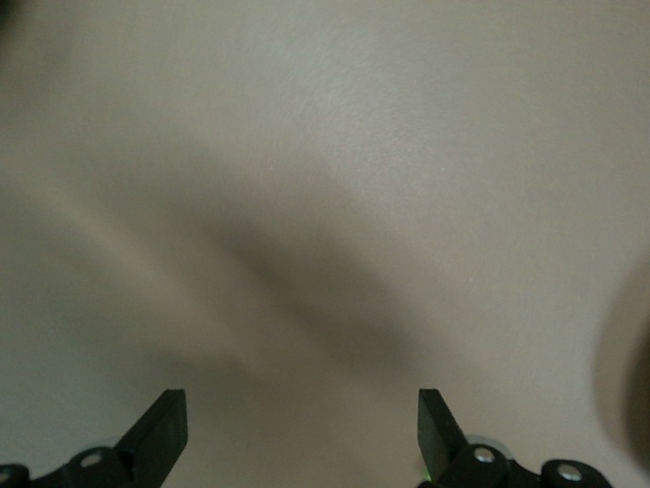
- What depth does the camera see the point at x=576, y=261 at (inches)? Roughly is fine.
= 8
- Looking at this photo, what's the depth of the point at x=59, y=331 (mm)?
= 216
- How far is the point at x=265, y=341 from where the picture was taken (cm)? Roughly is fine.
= 22
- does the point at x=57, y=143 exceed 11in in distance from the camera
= No
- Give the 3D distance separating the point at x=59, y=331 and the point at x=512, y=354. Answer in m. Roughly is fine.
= 0.25
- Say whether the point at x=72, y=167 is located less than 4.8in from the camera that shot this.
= No
